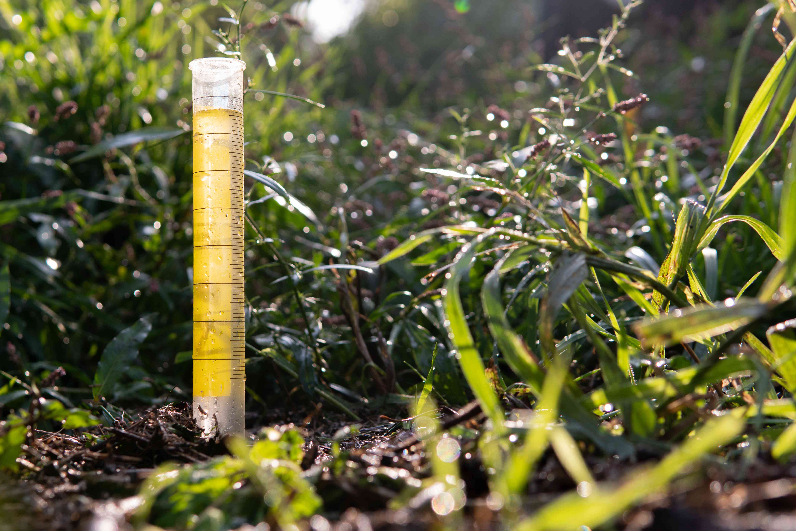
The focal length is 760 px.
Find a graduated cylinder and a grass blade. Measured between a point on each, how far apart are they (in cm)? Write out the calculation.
Graduated cylinder: at (218, 245), depth ≈ 46.8 cm
Grass blade: at (467, 338), depth ≈ 33.1 cm
Offset across the image ≈ 14.0 cm
Depth offset = 46.8 − 33.1 = 13.7 cm
Straight-line distance = √(offset across the image² + depth offset²) = √(14.0² + 13.7²) = 19.6 cm
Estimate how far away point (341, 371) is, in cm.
62.4
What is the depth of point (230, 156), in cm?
47.4
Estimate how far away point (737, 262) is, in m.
0.620
